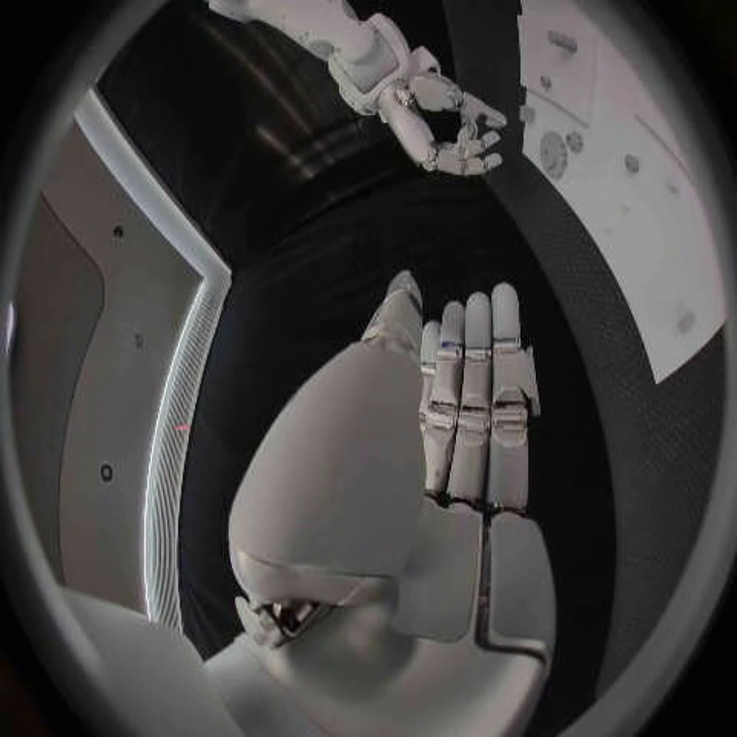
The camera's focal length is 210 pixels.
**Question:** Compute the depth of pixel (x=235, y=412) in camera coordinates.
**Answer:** ~1005 mm

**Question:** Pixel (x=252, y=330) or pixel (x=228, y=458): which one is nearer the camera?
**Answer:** Pixel (x=228, y=458)

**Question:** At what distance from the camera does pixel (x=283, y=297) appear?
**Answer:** ~1198 mm

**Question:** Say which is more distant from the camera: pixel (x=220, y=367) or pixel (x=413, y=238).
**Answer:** Pixel (x=220, y=367)

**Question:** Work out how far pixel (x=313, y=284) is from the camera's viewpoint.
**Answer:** ~1120 mm

